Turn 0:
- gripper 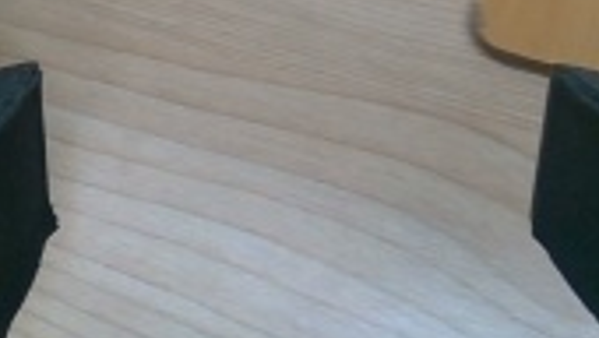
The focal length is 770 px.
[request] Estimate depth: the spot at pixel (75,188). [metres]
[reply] Roughly 0.183 m.
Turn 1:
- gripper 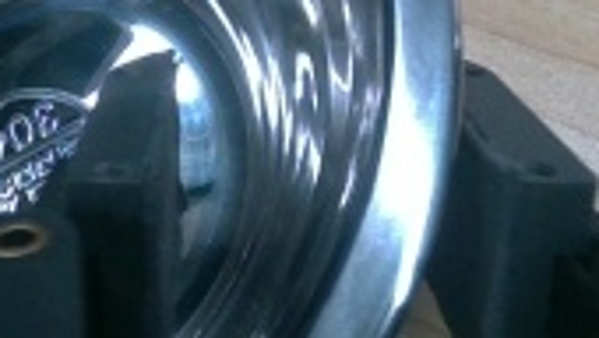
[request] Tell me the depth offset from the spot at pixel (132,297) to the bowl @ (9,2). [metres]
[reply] Roughly 0.051 m.
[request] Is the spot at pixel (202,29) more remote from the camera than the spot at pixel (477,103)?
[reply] Yes.
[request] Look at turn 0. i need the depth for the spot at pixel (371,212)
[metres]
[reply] Roughly 0.172 m.
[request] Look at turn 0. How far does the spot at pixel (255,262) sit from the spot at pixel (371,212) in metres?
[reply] Roughly 0.027 m.
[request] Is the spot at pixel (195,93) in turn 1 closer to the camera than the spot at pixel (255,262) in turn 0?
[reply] Yes.
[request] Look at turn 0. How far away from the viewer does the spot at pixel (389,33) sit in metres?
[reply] Roughly 0.196 m.
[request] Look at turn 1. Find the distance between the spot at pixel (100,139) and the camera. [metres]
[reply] Roughly 0.077 m.
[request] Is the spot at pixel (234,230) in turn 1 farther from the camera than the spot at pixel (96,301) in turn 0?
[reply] No.
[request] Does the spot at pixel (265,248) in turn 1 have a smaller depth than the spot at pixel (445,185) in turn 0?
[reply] Yes.
